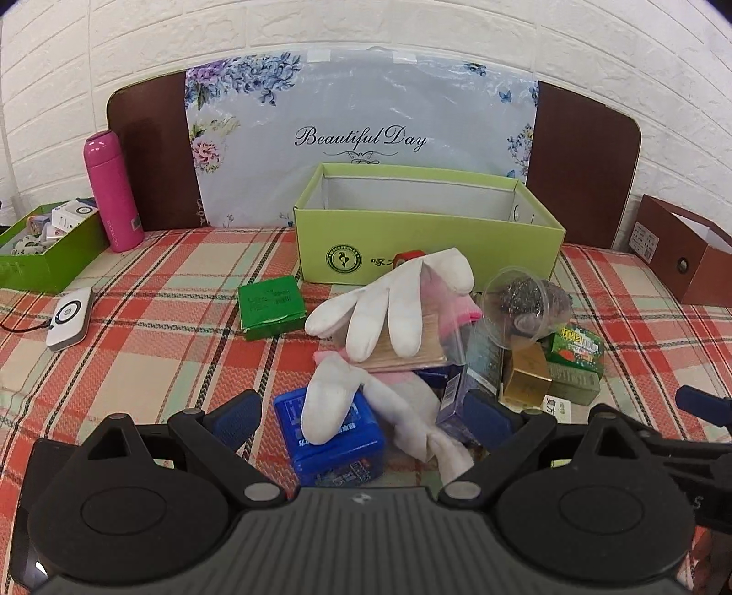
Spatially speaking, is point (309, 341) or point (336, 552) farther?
point (309, 341)

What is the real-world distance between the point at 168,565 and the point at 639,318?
0.502 meters

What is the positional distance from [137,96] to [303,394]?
0.510 m

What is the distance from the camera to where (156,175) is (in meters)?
0.438

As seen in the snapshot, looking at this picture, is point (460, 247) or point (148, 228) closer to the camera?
point (460, 247)

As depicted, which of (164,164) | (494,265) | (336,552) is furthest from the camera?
(164,164)

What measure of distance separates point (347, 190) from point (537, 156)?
28.1 centimetres

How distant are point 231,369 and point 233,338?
1.49 inches

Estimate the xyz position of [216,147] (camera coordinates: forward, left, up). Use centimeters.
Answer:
(40.9, 20.4, 22.9)

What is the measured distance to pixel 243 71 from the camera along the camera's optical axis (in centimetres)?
34.7

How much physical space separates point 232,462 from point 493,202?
470 millimetres

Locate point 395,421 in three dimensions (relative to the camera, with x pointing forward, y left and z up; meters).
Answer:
(0.203, -0.021, -0.069)

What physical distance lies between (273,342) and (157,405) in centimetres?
12.2

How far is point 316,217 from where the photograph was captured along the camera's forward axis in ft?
1.026

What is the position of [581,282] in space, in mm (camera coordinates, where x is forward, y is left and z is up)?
(388, -297, 37)

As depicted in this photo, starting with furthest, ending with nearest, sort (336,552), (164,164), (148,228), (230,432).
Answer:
(148,228)
(164,164)
(230,432)
(336,552)

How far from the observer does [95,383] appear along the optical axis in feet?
0.810

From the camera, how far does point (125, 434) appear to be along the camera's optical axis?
2.88 inches

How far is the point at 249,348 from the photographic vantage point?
0.981 feet

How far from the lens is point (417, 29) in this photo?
1.076 feet

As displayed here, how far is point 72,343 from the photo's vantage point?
275mm

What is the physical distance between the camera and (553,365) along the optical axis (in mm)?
258

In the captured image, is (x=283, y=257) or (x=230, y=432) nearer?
(x=230, y=432)
